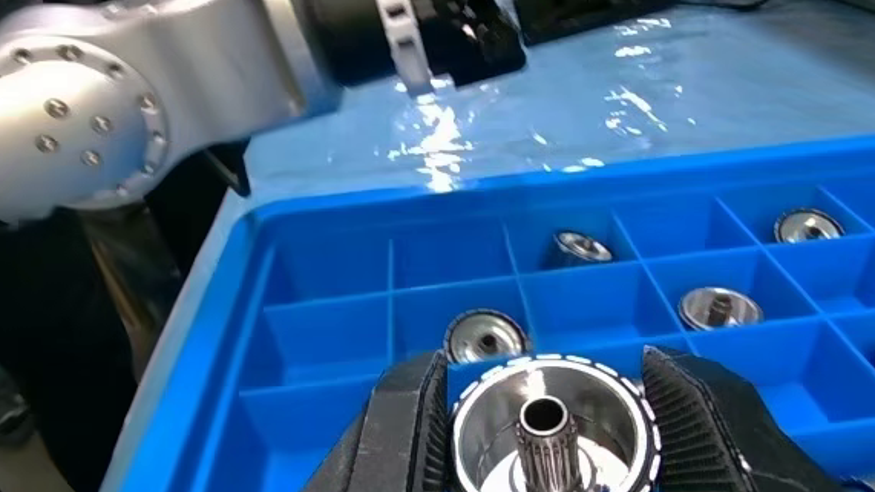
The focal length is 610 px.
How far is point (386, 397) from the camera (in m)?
0.08
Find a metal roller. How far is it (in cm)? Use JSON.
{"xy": [557, 442], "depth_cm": 8.7}
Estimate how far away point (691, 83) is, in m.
0.53
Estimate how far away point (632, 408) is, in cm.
9.4
